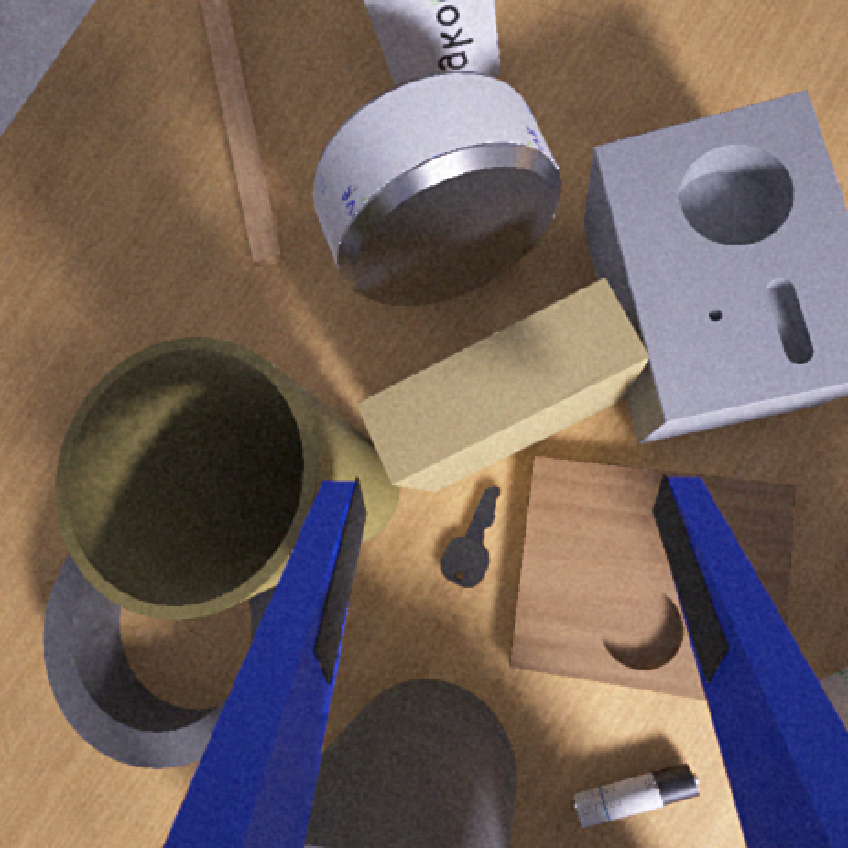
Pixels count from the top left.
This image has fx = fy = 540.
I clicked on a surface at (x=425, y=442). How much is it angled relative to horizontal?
0 degrees
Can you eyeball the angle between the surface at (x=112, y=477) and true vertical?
6 degrees
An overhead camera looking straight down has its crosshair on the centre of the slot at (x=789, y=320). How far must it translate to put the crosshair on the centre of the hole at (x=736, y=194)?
4.5 cm
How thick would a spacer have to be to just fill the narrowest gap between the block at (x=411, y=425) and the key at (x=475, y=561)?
0.8 cm
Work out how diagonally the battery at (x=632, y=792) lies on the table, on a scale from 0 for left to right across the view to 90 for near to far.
17 degrees
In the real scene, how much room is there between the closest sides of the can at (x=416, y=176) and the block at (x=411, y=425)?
4.0 cm
